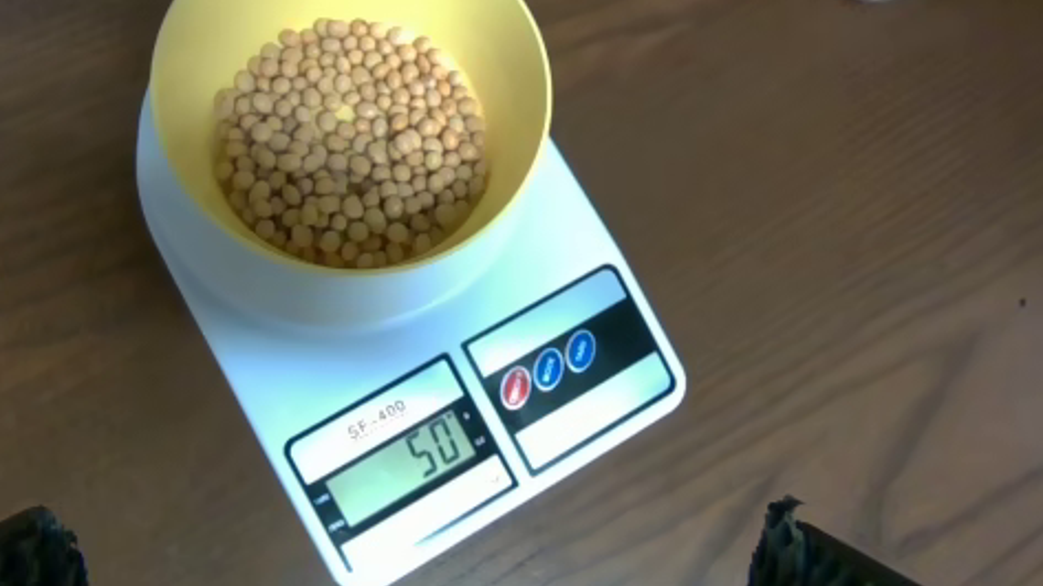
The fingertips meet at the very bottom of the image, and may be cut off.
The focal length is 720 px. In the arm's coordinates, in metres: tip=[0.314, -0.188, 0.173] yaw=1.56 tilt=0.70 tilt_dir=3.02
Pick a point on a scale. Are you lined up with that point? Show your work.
Scale: at (263, 342)
Going straight down, the gripper lands at: (371, 514)
Gap right in the picture ≈ -0.040 m
Gap up in the picture ≈ 0.059 m
Picture right, in the arm's axes = (cos(yaw), sin(yaw)) = (cos(1.56), sin(1.56)) = (0.011, 1.000)
Picture up, in the arm's axes = (-sin(yaw), cos(yaw)) = (-1.000, 0.011)
Move = gap right × picture right + gap up × picture up = -0.040 × (0.011, 1.000) + 0.059 × (-1.000, 0.011) = (-0.059, -0.039) m
New position = tip + move = (0.314, -0.188) + (-0.059, -0.039) = (0.255, -0.227) m
Length of the move = √((-0.059)² + (-0.039)²) = 0.071 m
Lined up (within 0.02 m)? 0.071 ≥ 0.02, so no
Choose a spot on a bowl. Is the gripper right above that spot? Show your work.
Bowl: at (188, 27)
Going straight down, the gripper lands at: (371, 514)
Gap right in the picture ≈ -0.061 m
Gap up in the picture ≈ 0.142 m
Picture right, in the arm's axes = (cos(yaw), sin(yaw)) = (cos(1.56), sin(1.56)) = (0.011, 1.000)
Picture up, in the arm's axes = (-sin(yaw), cos(yaw)) = (-1.000, 0.011)
Move = gap right × picture right + gap up × picture up = -0.061 × (0.011, 1.000) + 0.142 × (-1.000, 0.011) = (-0.143, -0.059) m
New position = tip + move = (0.314, -0.188) + (-0.143, -0.059) = (0.171, -0.247) m
Length of the move = √((-0.143)² + (-0.059)²) = 0.155 m
Lined up (within 0.02 m)? 0.155 ≥ 0.02, so no
